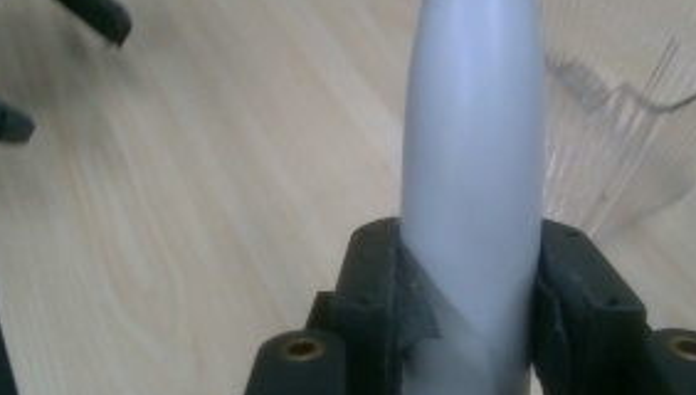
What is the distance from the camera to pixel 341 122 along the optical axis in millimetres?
295

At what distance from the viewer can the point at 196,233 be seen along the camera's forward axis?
271mm

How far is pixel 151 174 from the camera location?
0.958ft

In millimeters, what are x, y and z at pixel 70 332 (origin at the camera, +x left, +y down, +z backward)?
(122, 60, -252)

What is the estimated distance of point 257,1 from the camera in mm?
354

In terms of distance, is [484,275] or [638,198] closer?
[484,275]

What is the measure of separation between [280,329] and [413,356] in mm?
158

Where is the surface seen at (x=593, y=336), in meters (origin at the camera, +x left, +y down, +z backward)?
(-0.033, 0.019, -0.068)

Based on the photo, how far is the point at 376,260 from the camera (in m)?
0.085

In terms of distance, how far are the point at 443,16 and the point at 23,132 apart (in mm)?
238

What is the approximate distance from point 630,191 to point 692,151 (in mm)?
27

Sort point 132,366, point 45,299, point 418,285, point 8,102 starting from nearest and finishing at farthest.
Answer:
1. point 418,285
2. point 132,366
3. point 45,299
4. point 8,102

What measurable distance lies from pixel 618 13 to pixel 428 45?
213mm

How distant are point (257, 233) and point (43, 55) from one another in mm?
189

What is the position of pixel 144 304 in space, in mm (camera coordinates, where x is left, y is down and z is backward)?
(91, 49, -254)

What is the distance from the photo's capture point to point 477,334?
8.5cm

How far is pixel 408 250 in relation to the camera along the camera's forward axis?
9.0 cm

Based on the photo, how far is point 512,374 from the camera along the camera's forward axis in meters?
0.086

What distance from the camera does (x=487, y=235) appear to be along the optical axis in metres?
0.084

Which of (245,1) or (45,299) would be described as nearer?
(45,299)

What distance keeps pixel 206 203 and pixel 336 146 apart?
72 millimetres

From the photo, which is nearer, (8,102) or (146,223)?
(146,223)

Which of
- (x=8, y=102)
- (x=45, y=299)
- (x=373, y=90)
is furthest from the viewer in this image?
(x=8, y=102)
